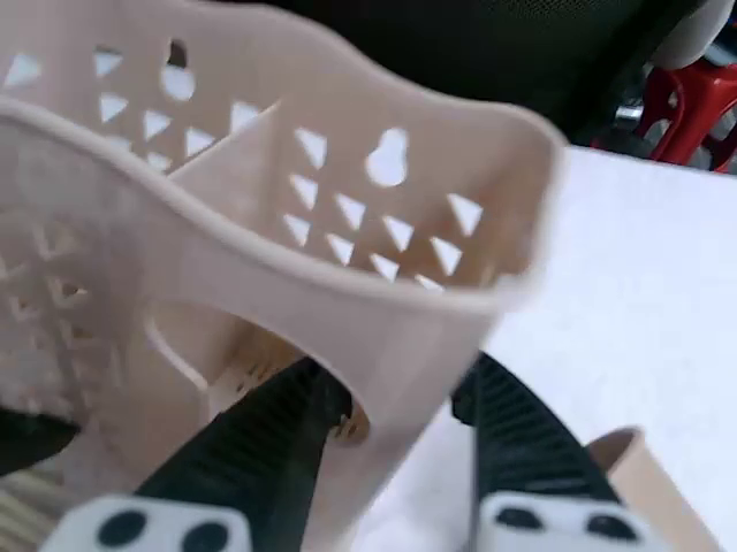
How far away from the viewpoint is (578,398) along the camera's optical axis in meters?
0.243

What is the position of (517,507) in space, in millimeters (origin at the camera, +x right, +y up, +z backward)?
(20, -35, -78)

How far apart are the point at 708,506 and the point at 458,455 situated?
0.111m

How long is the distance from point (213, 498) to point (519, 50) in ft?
1.719

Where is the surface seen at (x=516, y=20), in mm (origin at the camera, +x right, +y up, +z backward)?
(125, 236, -480)

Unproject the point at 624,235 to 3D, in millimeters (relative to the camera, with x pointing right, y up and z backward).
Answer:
(142, 24, -302)

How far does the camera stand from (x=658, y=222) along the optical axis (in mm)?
310

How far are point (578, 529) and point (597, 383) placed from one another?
0.191 meters

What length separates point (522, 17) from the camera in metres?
0.480

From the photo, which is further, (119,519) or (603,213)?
(603,213)

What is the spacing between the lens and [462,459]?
0.214 metres

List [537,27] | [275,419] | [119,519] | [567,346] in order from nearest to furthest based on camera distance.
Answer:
[119,519], [275,419], [567,346], [537,27]

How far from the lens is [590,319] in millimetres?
268

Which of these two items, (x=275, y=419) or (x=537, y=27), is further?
(x=537, y=27)

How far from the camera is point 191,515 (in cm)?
7.5

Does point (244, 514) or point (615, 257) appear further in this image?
point (615, 257)

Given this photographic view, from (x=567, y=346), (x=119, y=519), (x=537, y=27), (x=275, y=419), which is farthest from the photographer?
(x=537, y=27)

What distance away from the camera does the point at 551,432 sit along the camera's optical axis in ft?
0.319

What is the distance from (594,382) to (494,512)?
19.3 centimetres

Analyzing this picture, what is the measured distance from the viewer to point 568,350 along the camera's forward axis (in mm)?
256

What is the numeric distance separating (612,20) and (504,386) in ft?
1.671

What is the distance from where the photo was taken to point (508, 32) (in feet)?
1.613

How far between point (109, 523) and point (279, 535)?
25 millimetres
